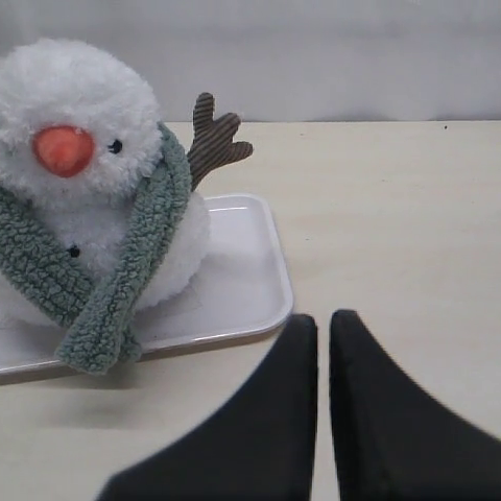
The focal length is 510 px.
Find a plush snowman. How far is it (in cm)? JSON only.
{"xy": [69, 125], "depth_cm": 28.5}
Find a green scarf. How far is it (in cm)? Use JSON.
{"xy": [127, 283], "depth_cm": 29.8}
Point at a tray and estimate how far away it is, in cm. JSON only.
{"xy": [242, 283], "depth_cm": 42.1}
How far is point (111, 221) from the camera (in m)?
0.322
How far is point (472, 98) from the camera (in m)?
0.693
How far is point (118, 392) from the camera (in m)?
0.336
